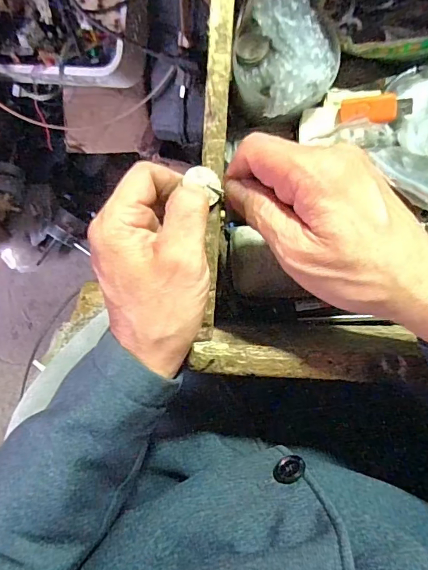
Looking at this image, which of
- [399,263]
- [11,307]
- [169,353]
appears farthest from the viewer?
[11,307]

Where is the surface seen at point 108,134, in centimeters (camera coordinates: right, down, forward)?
(-19.4, -27.8, 79.8)

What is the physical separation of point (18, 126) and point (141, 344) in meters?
0.776

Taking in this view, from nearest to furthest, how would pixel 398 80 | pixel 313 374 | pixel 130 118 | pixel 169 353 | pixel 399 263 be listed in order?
pixel 399 263 < pixel 169 353 < pixel 313 374 < pixel 398 80 < pixel 130 118

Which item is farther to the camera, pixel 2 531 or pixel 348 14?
pixel 348 14

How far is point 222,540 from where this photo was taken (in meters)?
0.258

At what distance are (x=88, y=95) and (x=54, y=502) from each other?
0.705m

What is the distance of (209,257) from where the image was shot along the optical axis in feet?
0.901

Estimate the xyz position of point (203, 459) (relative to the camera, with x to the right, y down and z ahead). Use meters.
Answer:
(-0.008, 0.133, 0.331)

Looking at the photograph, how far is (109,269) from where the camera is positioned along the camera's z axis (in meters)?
0.241

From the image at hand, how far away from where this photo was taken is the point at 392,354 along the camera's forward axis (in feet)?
0.909

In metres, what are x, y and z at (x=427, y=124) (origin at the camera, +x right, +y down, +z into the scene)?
(0.151, -0.114, 0.304)

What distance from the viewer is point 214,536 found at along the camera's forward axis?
26.1 cm

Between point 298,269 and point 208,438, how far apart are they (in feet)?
0.618

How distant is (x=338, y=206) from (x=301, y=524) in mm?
184

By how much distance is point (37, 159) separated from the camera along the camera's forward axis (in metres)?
0.876

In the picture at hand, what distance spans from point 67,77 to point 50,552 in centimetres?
66.5

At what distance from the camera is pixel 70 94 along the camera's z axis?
76.1 cm

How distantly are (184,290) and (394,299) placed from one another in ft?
0.353

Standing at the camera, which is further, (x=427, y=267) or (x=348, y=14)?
(x=348, y=14)

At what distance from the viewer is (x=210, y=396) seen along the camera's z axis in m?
0.360

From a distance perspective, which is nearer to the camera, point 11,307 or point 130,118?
point 130,118

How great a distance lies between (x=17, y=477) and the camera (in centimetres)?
25.8
